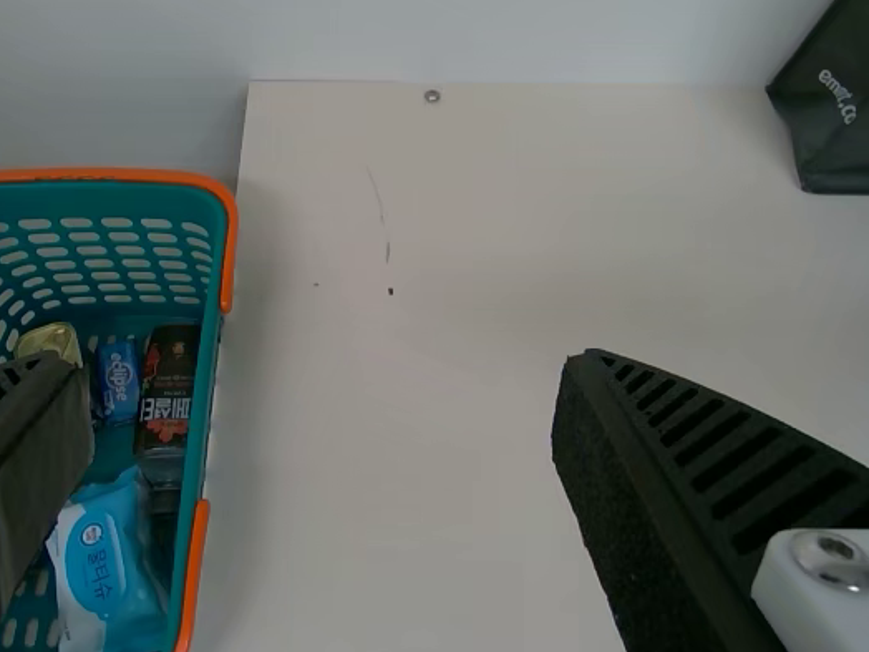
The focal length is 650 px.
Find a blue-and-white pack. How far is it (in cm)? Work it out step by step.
Pixel: (110, 611)
Opposite edges: (56, 582), (146, 567)
Size in the image = sqrt((146 - 56)^2 + (582 - 567)^2) = 91 px
True size ≈ 6.6 cm
Distance = focal length * true size / size in the image = 650 * 6.6 / 91 = 47.1 cm
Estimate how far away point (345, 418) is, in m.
0.458
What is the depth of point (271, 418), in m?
0.458
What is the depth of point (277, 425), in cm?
45.5
